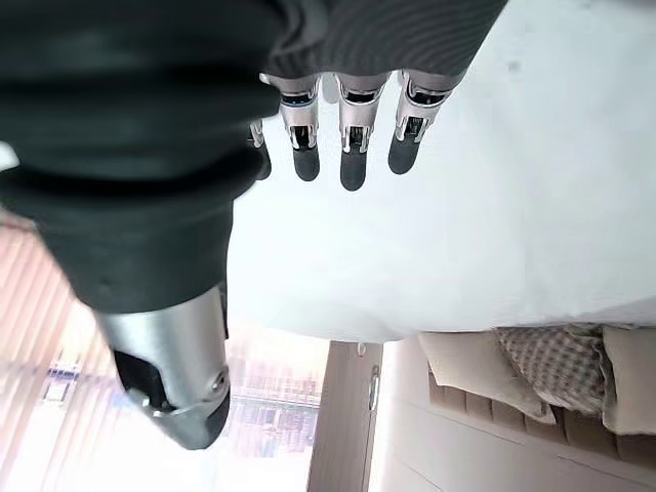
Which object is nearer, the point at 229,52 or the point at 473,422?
the point at 229,52

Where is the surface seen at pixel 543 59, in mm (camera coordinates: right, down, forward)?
(198, -172, 276)

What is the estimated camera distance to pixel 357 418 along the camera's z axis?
1680 mm

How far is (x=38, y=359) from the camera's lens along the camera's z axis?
4.483 ft

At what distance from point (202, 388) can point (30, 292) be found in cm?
171.1

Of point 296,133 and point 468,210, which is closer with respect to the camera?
point 296,133

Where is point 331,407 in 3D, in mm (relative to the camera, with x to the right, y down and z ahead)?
(108, 817, 1804)

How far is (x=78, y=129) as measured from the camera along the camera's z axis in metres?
0.056

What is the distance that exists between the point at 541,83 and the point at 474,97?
0.056 meters

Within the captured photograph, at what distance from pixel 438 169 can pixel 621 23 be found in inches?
7.67

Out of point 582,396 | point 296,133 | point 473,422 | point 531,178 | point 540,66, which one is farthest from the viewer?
point 473,422

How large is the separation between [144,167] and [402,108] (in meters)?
0.124

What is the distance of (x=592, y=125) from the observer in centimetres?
32.4

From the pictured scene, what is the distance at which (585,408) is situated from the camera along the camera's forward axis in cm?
91.0

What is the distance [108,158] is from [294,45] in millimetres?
50

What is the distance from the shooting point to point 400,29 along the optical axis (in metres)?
0.080

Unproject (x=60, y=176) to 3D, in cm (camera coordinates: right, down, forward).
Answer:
(-4.9, -1.6, 6.3)

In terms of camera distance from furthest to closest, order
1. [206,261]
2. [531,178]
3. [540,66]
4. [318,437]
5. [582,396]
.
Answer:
[318,437] → [582,396] → [531,178] → [540,66] → [206,261]

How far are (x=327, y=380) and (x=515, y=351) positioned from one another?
3.585ft

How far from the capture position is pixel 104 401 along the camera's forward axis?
4.782 ft

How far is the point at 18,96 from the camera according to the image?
2.10 inches

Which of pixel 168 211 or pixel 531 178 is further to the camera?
pixel 531 178

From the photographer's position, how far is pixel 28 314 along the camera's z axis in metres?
1.361
